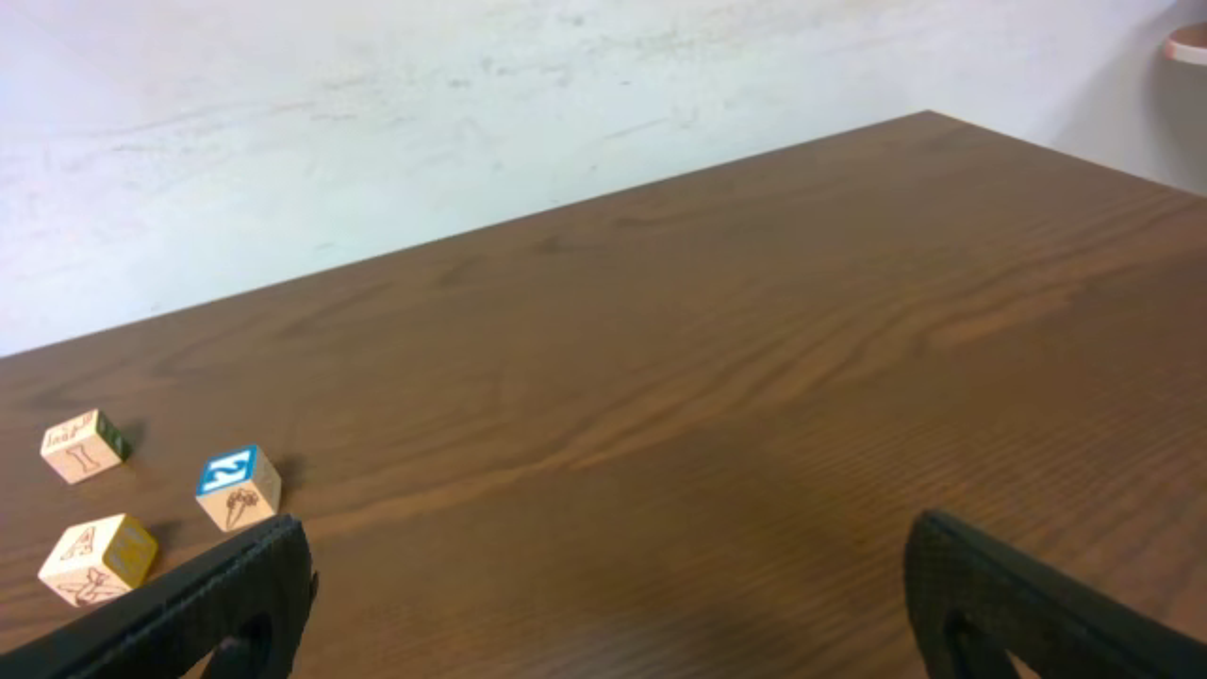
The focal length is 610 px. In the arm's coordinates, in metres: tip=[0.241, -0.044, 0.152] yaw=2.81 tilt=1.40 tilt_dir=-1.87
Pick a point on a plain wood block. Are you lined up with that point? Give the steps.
Plain wood block: at (102, 555)
Where the gripper would land, going straight down: below the image
Error right in the image ≈ -0.270 m
Error up in the image ≈ 0.125 m
Image right, in the arm's axes = (cos(yaw), sin(yaw)) = (cos(2.81), sin(2.81)) = (-0.946, 0.326)
Image up, in the arm's axes = (-sin(yaw), cos(yaw)) = (-0.326, -0.946)
Move = error right × image right + error up × image up = -0.270 × (-0.946, 0.326) + 0.125 × (-0.326, -0.946) = (0.215, -0.206) m
New position = tip + move = (0.241, -0.044) + (0.215, -0.206) = (0.456, -0.250) m
Distance to move = √(0.215² + (-0.206)²) = 0.298 m
Lined up (within 0.02 m)? 0.298 ≥ 0.02, so no
